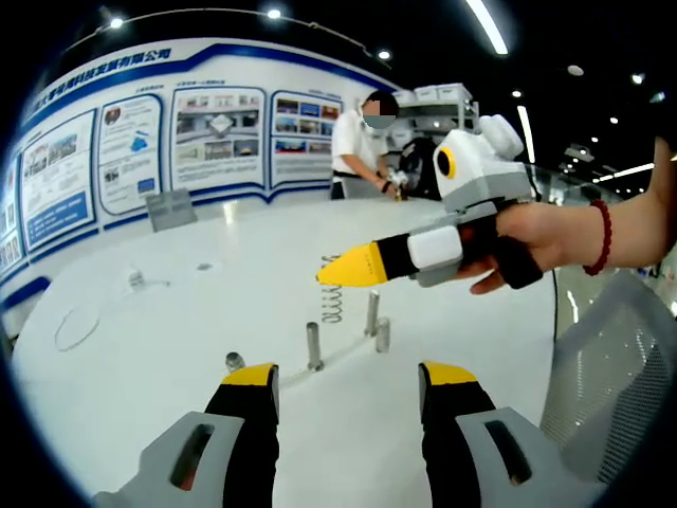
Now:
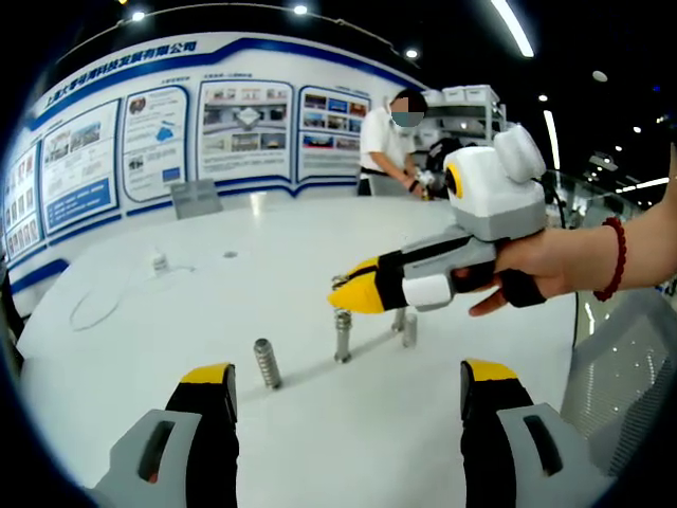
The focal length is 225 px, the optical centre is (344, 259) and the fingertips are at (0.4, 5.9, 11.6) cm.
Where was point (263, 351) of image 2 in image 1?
[235, 365]
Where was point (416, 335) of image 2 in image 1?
[389, 340]
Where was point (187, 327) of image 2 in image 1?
[166, 343]
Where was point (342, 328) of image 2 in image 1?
[312, 337]
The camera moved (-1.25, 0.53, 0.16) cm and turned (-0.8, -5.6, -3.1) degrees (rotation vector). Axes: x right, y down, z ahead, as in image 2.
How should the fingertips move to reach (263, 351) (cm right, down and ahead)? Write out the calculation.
Match in image 1: (235, 365)
Lens distortion: too large to triangulate
Estimated depth ≈ 15.8 cm
Right of the camera ≈ -6.3 cm
Down from the camera ≈ 7.3 cm
Offset = (right, down, depth) - fingertips = (-6.3, 7.3, 15.8) - (0.4, 5.9, 11.6) = (-6.7, 1.4, 4.2) cm
Would closing now pinch that exact spot? no
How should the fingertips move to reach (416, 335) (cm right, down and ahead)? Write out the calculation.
Match in image 1: (389, 340)
Lens distortion: small
Corrected for the turn = (389, 340) rotated by (0.8, 5.6, 3.1) degrees = (408, 341)
Parallax in x = 408 - 416 = -8 px, too small to triangulate
Estimated depth ≈ 24.5 cm
Right of the camera ≈ 8.5 cm
Down from the camera ≈ 9.0 cm
Offset = (right, down, depth) - fingertips = (8.5, 9.0, 24.5) - (0.4, 5.9, 11.6) = (8.1, 3.1, 12.9) cm
Would closing now pinch that exact spot? no
